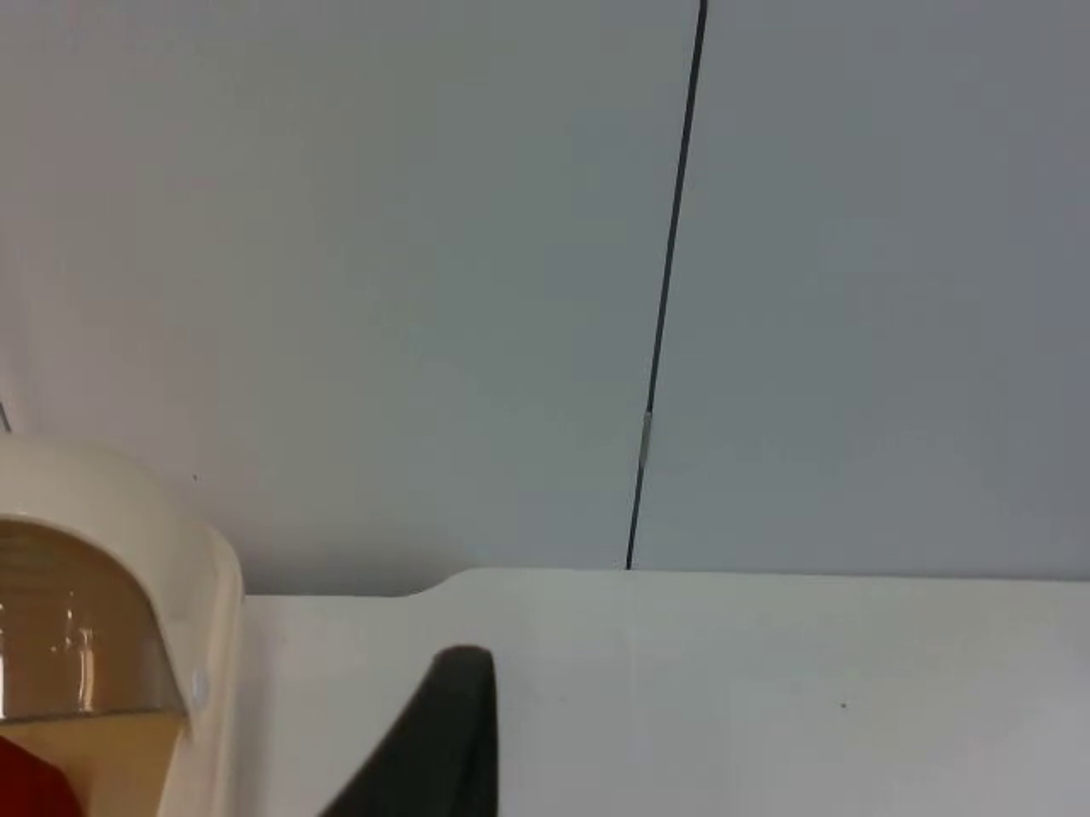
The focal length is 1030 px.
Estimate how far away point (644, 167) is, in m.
0.544
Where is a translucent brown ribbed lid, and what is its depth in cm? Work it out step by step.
Pixel: (80, 642)
Edge pixels: (91, 547), (91, 714)
Size in pixels = 714 - 547 = 167 px
True size: about 6.7 cm
Distance = focal length * true size / size in pixels = 1030 * 6.7 / 167 = 41.3 cm
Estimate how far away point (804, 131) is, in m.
0.533
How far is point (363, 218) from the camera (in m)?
0.562
